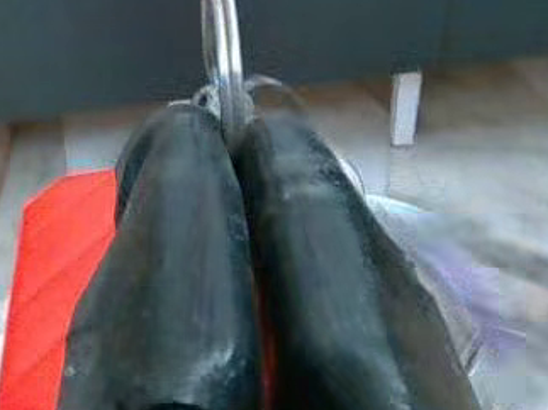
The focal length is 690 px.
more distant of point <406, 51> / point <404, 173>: Point <404, 173>.
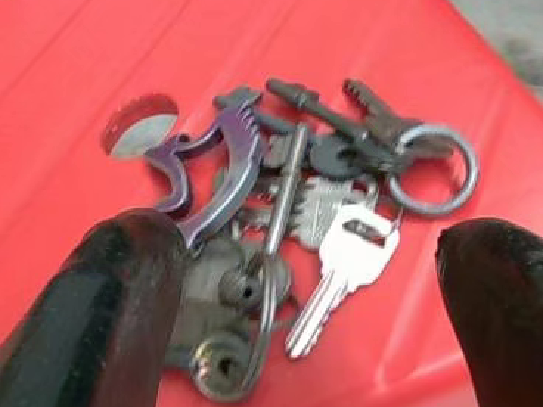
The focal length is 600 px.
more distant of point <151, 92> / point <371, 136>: Point <151, 92>.
